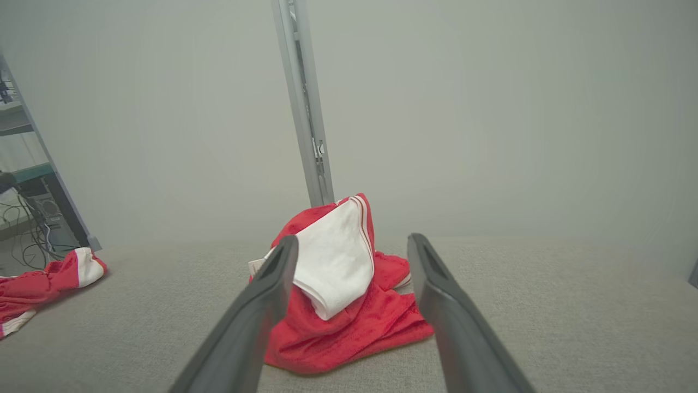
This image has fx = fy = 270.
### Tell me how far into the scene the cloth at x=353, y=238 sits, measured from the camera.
Approximately 27.3 cm.

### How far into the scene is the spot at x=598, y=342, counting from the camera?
Approximately 22.4 cm.

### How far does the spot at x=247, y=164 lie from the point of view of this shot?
Approximately 77.9 cm.

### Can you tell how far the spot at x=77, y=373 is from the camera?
Approximately 25.3 cm.

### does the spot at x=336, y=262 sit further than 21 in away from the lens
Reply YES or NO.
NO.

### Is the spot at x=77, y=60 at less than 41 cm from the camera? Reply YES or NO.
NO.

